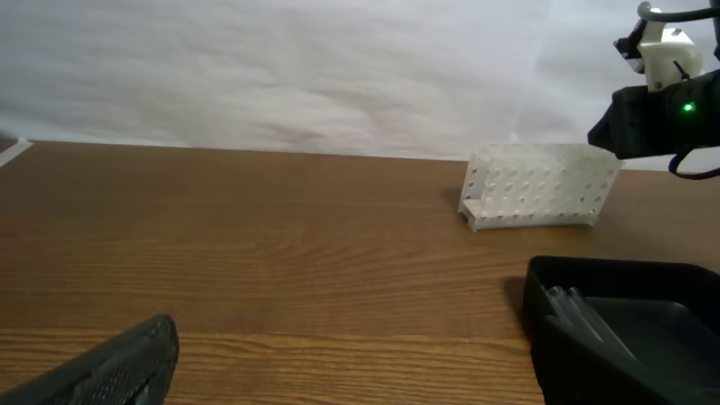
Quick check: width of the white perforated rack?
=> roughly 10.4 cm
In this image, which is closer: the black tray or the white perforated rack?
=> The black tray, I think.
